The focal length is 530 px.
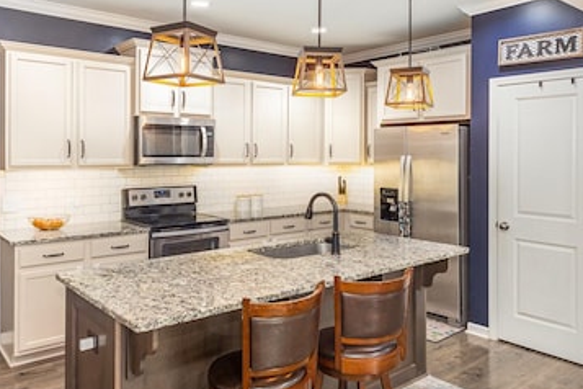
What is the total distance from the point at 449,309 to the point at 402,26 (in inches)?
105

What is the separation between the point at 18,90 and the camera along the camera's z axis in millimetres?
3841

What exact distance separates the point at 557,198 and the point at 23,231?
407 cm

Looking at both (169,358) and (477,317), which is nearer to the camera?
(169,358)

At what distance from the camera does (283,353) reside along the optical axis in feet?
6.79

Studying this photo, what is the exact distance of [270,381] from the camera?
83.7 inches

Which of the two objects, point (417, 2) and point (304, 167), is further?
point (304, 167)

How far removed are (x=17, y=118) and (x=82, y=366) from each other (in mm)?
2251

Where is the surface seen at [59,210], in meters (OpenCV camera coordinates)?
(-1.95, 0.13, 4.39)

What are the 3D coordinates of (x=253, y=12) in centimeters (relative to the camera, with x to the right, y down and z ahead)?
(-33, -158, 448)

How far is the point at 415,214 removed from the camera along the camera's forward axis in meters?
4.92

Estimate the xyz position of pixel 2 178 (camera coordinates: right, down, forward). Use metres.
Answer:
(-2.28, -0.12, 4.08)

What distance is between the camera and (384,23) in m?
4.94

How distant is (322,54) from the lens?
2.75 m

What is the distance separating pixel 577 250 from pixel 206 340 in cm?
288

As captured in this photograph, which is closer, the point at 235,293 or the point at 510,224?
the point at 235,293

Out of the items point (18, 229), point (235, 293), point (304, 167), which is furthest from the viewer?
point (304, 167)

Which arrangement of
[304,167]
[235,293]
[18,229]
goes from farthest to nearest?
[304,167], [18,229], [235,293]

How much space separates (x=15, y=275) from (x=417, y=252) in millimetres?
2725

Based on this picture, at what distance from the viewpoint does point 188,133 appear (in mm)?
4731

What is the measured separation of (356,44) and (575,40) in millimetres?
2527

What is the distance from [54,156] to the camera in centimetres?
407

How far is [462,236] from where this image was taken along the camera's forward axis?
15.2 feet
